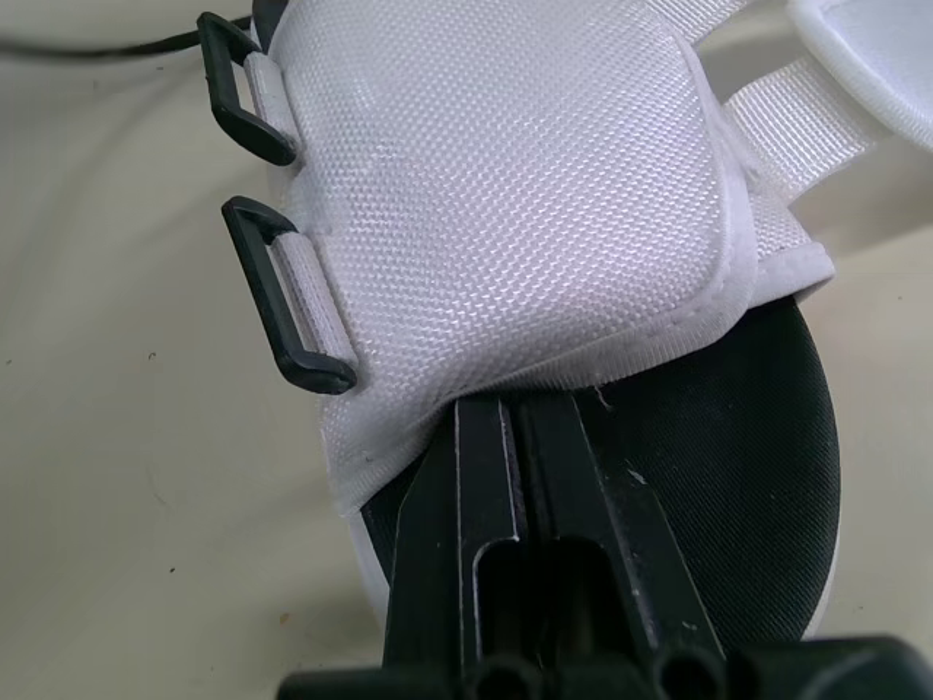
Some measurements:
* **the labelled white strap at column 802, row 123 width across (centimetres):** 1.7
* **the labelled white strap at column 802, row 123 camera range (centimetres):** 9.0
